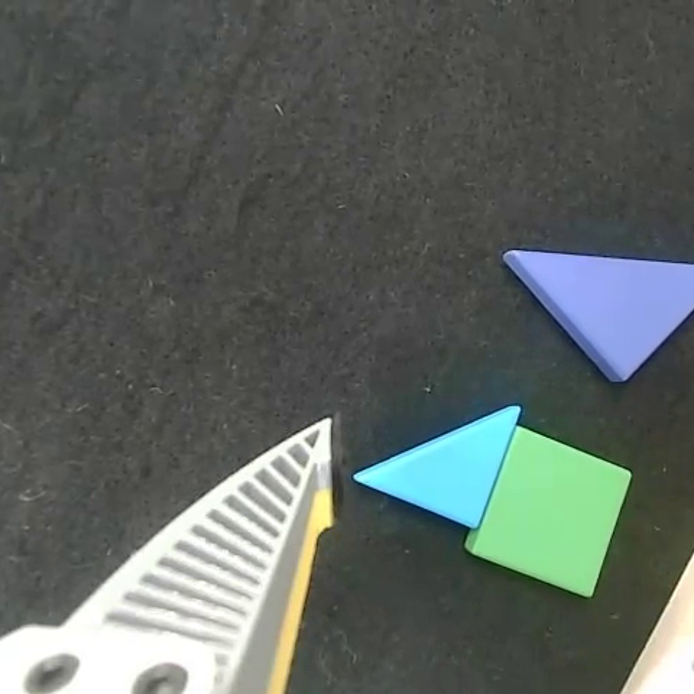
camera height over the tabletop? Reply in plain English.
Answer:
It's 0.172 meters up.
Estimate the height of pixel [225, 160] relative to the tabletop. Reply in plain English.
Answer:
Its height is 0.000 meters.
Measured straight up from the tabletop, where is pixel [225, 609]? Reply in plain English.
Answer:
Its height is 0.084 meters.
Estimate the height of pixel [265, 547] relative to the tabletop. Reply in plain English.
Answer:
Its height is 0.075 meters.
